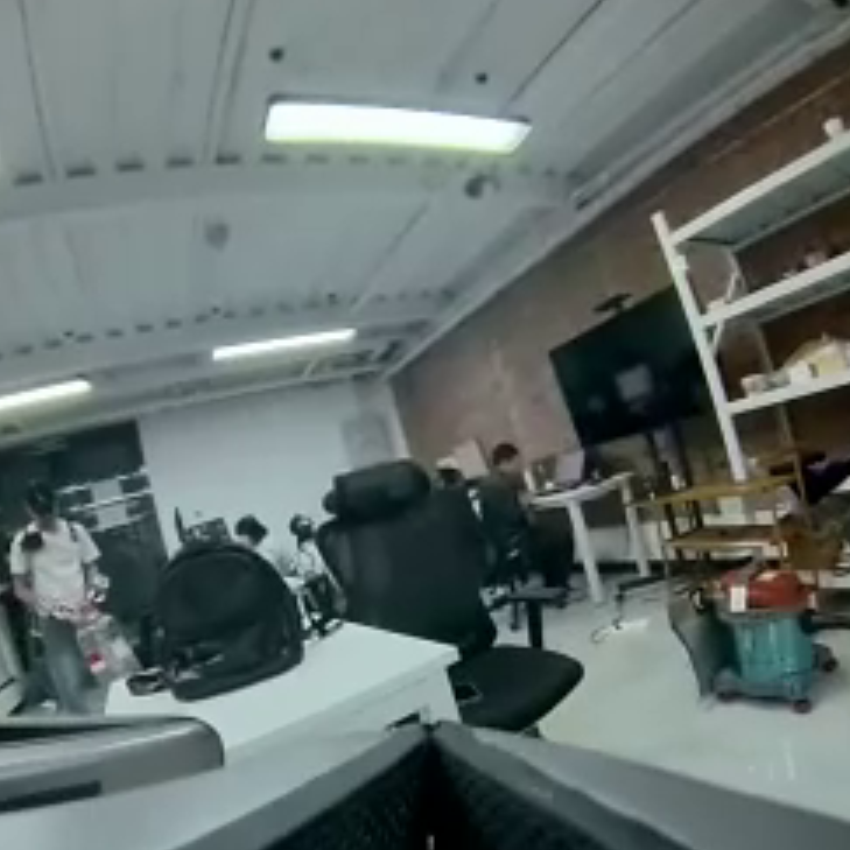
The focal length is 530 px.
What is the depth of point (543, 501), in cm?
351.2
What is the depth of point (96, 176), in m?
2.05
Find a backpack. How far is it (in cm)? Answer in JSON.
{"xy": [229, 610], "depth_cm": 99.6}
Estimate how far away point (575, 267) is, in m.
3.66
